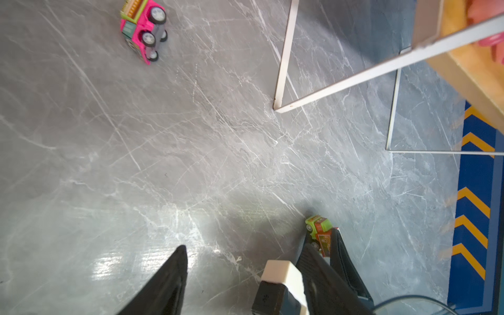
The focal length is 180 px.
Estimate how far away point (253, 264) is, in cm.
23.8
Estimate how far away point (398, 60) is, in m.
0.113
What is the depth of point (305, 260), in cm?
8.9
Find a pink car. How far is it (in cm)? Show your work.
Location: (143, 29)
Endpoints: (121, 32), (166, 32)
Span in pixels = 166 - 121 = 45 px
True span ≈ 4.0 cm
Distance from the camera = focal length · true span / span in pixels = 180 · 4.0 / 45 = 16.0 cm
